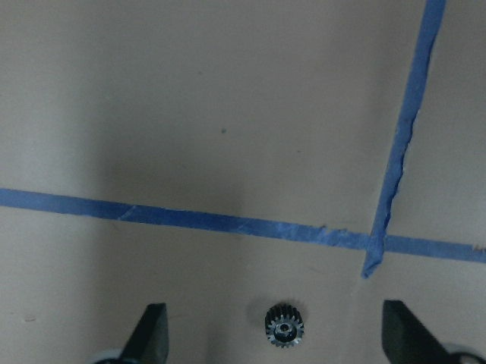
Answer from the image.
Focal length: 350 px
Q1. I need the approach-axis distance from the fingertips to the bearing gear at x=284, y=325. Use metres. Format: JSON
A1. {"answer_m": 0.04}

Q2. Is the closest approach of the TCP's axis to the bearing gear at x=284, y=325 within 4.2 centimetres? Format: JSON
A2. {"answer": true}

